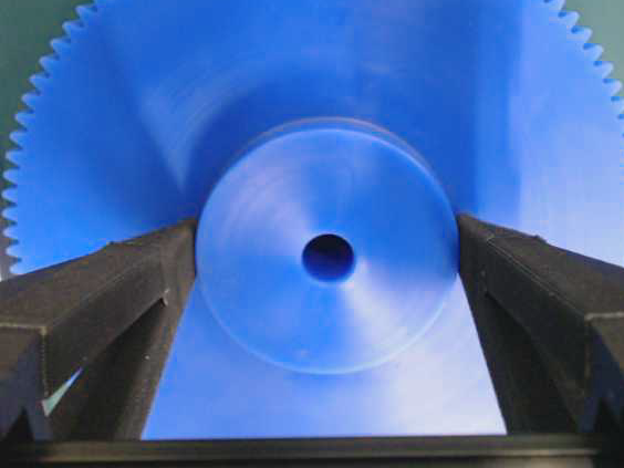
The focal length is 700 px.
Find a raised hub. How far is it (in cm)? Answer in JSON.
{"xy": [328, 241], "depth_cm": 16.8}
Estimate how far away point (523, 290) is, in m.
0.125
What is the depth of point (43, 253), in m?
0.168
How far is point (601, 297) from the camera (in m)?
0.105
